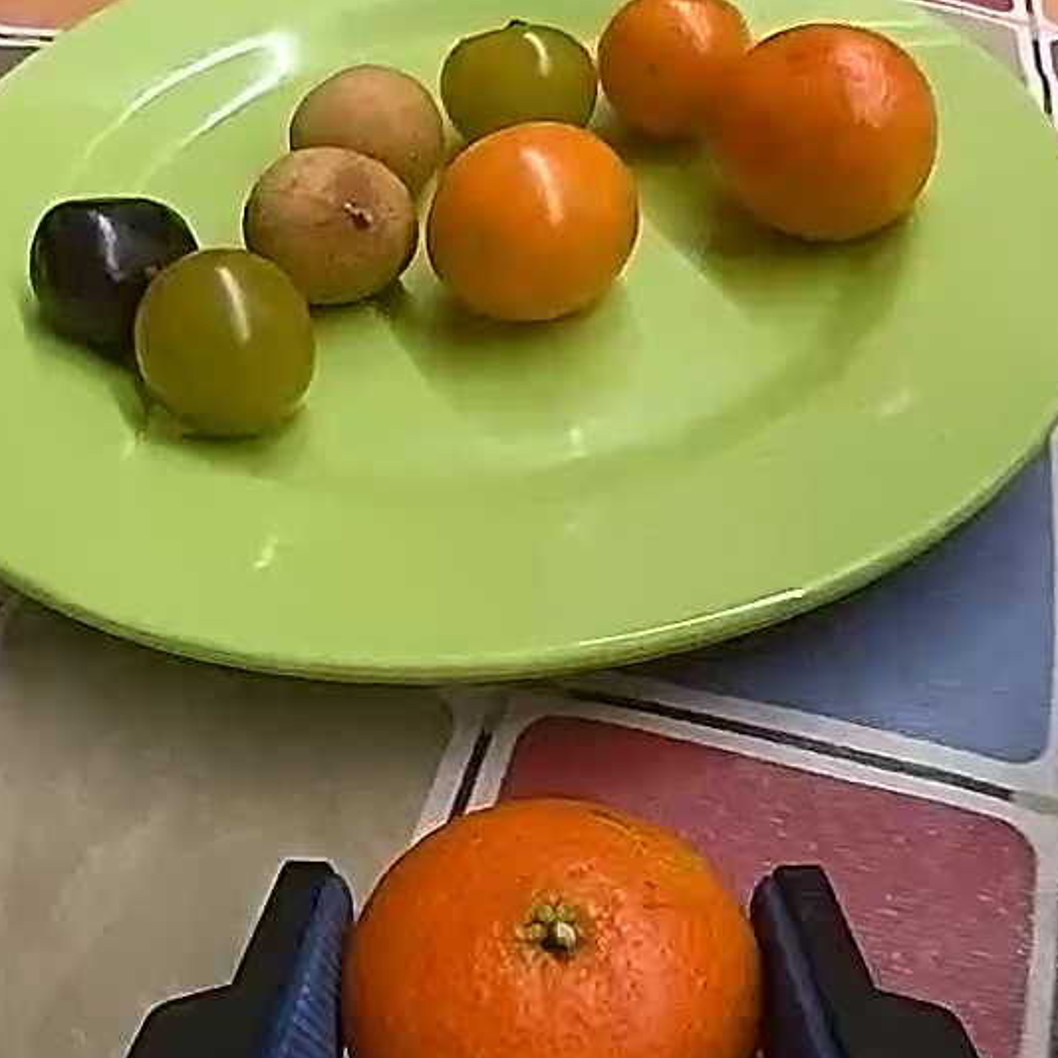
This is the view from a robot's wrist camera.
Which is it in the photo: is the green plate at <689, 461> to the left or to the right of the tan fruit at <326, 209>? right
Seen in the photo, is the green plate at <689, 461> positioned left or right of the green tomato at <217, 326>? right
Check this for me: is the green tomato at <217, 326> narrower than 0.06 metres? Yes.
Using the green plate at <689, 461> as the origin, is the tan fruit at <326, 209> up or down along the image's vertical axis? up
